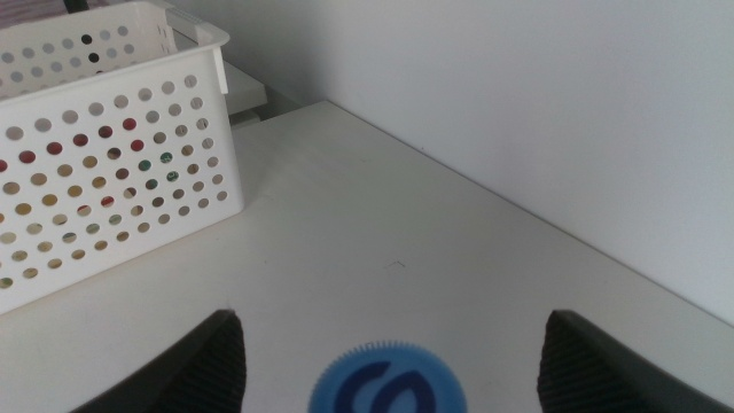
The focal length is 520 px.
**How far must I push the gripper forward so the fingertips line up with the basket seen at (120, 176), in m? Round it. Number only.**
0.25

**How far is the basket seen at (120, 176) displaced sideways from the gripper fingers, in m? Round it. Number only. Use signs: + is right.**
-0.18

